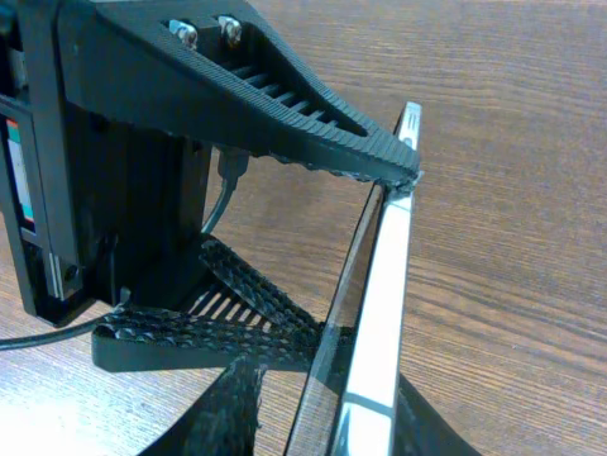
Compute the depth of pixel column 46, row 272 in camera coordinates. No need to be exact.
Its depth is about 13 cm.

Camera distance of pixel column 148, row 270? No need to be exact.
15 cm or so.

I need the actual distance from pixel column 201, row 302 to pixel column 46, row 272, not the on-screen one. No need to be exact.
About 5 cm.

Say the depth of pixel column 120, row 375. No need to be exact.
Depth: 29 cm.

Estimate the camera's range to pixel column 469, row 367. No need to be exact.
24 cm from the camera.

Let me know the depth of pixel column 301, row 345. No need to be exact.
Maybe 14 cm.

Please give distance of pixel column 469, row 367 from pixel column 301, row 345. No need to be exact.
Just about 15 cm.

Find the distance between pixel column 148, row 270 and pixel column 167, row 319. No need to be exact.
Best guess: 2 cm.

